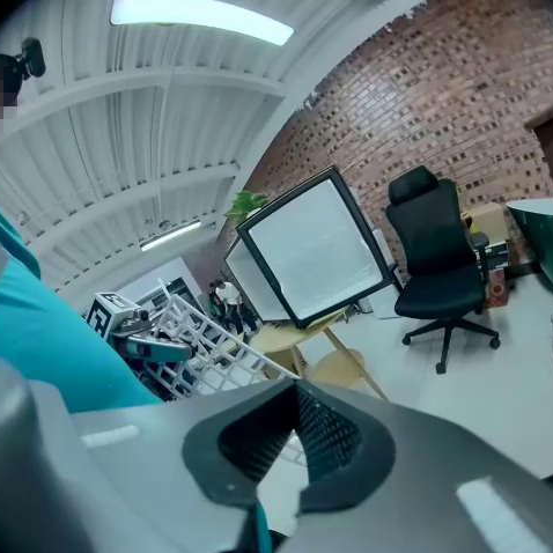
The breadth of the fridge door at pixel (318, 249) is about 39.3 cm.
